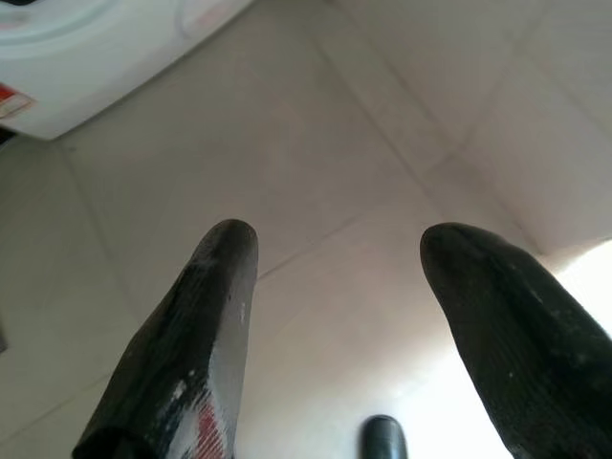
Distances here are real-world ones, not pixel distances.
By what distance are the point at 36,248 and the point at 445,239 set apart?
3.356ft

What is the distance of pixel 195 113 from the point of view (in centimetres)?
85.5

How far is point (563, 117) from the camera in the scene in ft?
1.378

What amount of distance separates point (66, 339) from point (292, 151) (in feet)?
2.063

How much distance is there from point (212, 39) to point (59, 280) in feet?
2.086

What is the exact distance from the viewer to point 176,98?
87.1 centimetres

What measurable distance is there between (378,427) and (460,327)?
22.74 inches

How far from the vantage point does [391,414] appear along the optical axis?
23.32 inches

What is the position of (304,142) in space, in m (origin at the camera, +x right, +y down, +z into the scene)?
(0.001, -0.163, 0.804)

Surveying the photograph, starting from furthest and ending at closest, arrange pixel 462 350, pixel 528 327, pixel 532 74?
pixel 532 74
pixel 462 350
pixel 528 327

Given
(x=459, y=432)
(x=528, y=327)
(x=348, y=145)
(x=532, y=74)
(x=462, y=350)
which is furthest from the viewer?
(x=348, y=145)

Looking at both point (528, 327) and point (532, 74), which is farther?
point (532, 74)

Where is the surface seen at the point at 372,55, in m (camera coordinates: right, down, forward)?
(0.145, -0.350, 0.815)

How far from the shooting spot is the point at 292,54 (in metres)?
0.844

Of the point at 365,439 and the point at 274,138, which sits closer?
the point at 365,439

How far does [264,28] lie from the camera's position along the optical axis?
34.03 inches

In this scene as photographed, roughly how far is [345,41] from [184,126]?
0.399 meters

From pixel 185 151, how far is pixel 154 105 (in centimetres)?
14.2

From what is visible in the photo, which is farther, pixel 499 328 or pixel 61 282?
pixel 61 282

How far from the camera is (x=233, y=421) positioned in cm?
7.0

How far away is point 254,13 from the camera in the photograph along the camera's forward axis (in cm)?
86.8

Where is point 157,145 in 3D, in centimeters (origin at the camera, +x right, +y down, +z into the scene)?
(-32.7, -16.8, 85.8)

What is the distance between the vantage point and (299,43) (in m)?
0.845
